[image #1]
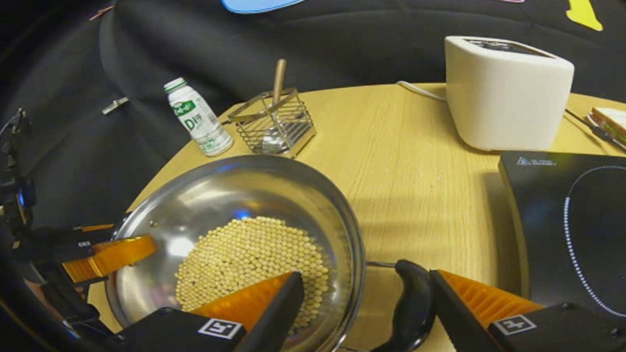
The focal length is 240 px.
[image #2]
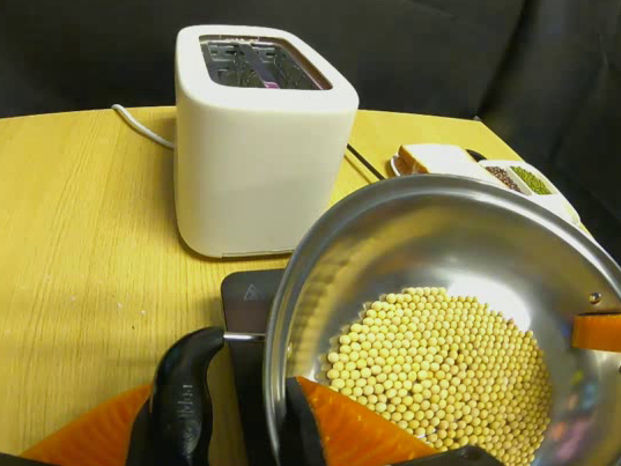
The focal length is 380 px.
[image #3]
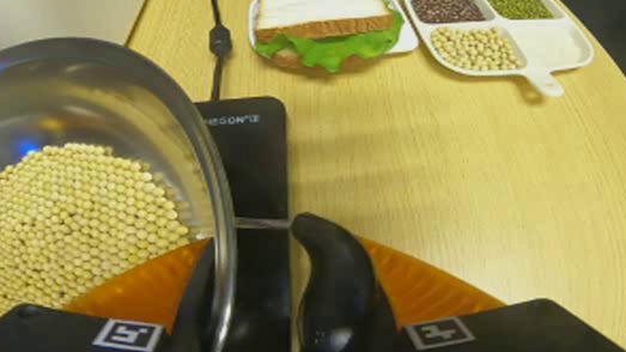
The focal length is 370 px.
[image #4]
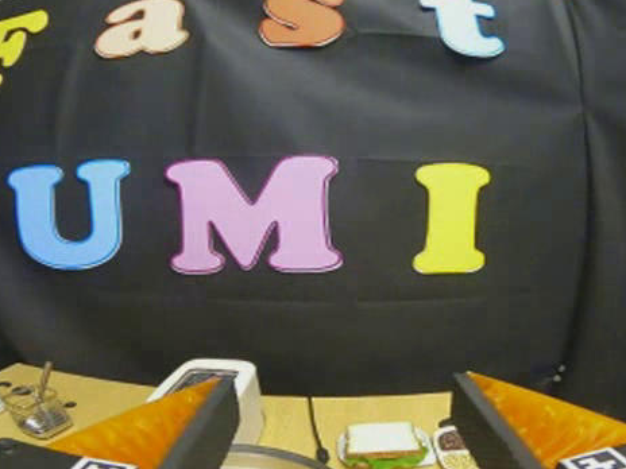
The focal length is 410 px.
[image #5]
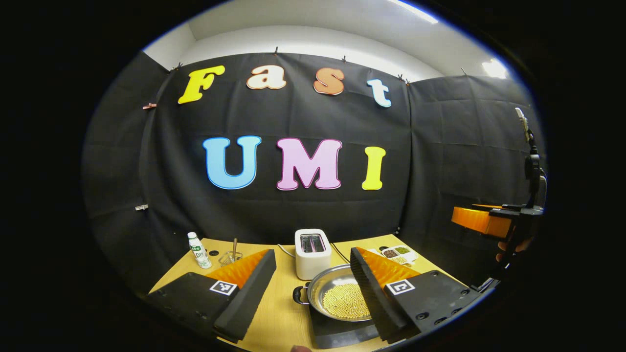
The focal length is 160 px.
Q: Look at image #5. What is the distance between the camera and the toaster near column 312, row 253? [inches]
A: 18.3
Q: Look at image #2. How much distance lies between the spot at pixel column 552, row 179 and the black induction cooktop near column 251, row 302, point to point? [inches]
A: 36.8
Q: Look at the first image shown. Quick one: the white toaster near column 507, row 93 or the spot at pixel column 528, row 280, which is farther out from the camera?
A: white toaster near column 507, row 93
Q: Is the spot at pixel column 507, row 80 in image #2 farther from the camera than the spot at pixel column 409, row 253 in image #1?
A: yes
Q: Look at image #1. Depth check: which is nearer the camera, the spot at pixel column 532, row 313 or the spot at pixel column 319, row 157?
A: spot at pixel column 532, row 313
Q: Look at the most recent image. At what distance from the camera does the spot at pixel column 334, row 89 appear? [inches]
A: 32.5
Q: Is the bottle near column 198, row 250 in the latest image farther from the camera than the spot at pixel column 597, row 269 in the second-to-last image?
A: no
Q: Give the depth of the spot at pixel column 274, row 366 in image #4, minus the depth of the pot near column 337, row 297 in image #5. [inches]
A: 20.3
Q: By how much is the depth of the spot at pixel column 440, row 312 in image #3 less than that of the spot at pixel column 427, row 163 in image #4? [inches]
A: 27.6
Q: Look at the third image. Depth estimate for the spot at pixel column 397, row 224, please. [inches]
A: 8.2
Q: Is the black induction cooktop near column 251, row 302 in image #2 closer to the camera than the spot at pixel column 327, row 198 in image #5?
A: yes
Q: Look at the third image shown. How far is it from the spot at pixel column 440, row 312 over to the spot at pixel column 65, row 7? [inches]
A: 12.6
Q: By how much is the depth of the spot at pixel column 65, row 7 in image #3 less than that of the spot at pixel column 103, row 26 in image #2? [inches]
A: 9.2
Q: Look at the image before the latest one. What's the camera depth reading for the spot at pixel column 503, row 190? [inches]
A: 31.0
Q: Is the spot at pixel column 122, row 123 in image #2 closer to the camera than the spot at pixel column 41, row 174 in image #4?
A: yes
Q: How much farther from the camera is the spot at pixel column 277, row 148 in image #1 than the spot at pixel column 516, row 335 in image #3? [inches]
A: 10.8
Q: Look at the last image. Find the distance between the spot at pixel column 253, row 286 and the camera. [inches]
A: 3.0
